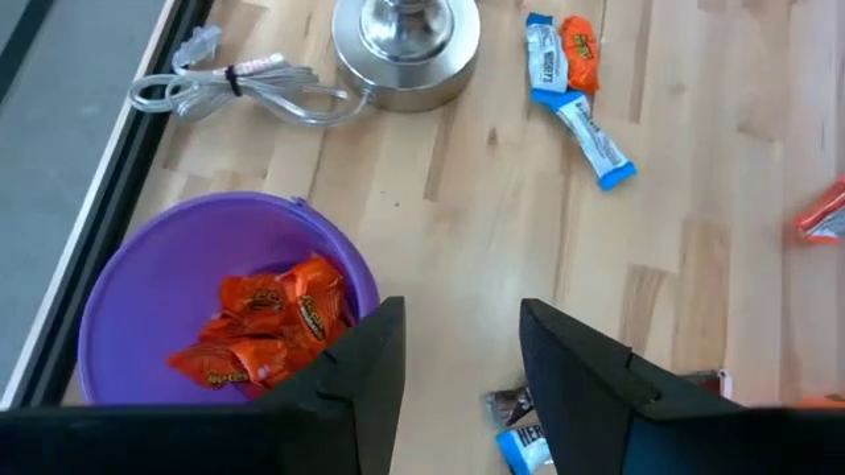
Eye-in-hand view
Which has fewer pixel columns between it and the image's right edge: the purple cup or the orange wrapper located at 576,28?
The orange wrapper.
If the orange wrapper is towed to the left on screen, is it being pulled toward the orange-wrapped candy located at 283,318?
Yes.
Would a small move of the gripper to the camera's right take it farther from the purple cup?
Yes.
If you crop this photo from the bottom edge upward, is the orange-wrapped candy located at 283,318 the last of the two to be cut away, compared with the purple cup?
No.
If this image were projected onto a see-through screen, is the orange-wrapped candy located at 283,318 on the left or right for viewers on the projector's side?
Left.
